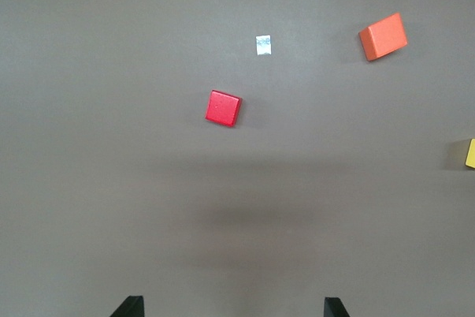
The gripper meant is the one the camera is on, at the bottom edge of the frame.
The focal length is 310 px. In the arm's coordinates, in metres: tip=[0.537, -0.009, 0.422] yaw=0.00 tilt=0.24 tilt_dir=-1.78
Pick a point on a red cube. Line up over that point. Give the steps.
Red cube: pixel (224, 109)
Where the gripper would land: (260, 149)
Gap right in the image ~ -0.060 m
Gap up in the image ~ 0.076 m
Image right, in the arm's axes = (cos(yaw), sin(yaw)) = (cos(0.00), sin(0.00)) = (1.000, 0.000)
Image up, in the arm's axes = (-sin(yaw), cos(yaw)) = (0.000, 1.000)
Move = gap right * image right + gap up * image up = -0.060 * (1.000, 0.000) + 0.076 * (0.000, 1.000) = (-0.060, 0.076) m
New position = tip + move = (0.537, -0.009) + (-0.060, 0.076) = (0.477, 0.067) m
Length of the move = sqrt((-0.060)**2 + 0.076**2) = 0.097 m
Lined up before moving (within 0.02 m)? 0.097 >= 0.02, so no
